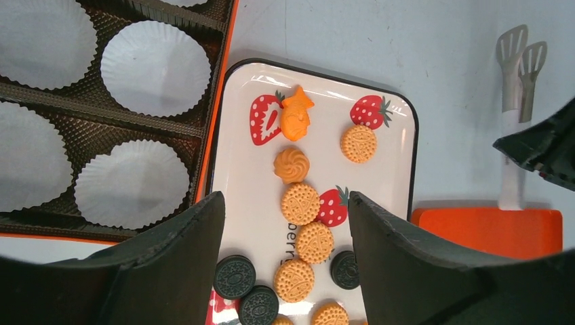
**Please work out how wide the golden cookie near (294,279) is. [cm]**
I'd put it at 4.8cm.

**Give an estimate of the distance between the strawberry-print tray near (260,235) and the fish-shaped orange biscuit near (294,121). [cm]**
It's about 13.3cm.

